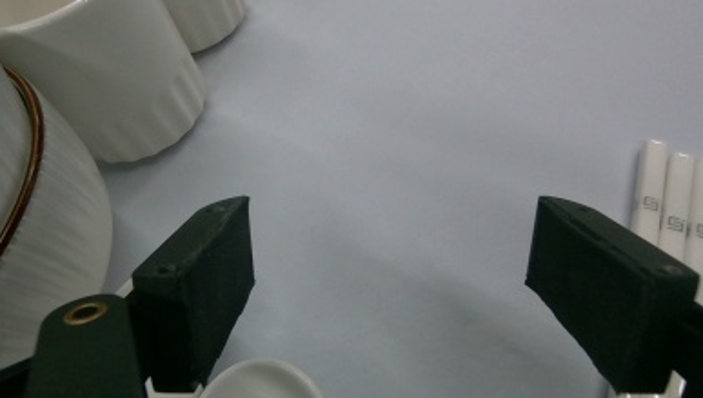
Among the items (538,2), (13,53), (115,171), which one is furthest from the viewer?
(538,2)

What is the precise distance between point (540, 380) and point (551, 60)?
0.451 feet

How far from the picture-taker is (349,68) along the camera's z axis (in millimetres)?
189

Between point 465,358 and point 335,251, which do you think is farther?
point 335,251

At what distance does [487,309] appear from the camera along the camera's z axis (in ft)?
0.420

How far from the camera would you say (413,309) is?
131mm

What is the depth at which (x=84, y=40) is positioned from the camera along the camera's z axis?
0.122 meters

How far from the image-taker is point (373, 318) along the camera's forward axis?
0.430 feet

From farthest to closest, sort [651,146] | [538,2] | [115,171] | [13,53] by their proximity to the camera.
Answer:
[538,2], [115,171], [651,146], [13,53]

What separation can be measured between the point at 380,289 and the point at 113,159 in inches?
4.83

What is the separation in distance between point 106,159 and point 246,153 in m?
0.057

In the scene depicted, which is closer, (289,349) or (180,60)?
(289,349)

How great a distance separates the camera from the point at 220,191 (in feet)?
0.531

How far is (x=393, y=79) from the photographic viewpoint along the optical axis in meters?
0.183

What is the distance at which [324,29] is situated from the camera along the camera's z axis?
205 mm

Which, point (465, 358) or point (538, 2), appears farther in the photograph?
point (538, 2)

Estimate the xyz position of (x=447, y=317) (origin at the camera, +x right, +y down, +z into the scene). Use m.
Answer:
(0.031, 0.039, 0.129)

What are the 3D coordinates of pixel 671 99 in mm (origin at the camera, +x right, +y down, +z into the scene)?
(133, -42, 161)

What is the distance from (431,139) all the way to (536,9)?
9.8 centimetres

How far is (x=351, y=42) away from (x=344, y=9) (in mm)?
27

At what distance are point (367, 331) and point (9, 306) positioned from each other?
92mm

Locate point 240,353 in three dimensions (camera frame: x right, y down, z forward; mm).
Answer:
(-36, 51, 130)

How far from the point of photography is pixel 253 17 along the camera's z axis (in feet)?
0.709
